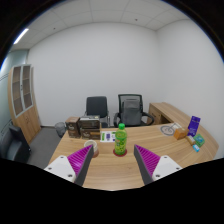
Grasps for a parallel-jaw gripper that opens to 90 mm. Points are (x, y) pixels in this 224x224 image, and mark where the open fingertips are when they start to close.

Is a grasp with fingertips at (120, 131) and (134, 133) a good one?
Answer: No

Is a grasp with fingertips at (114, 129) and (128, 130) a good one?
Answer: Yes

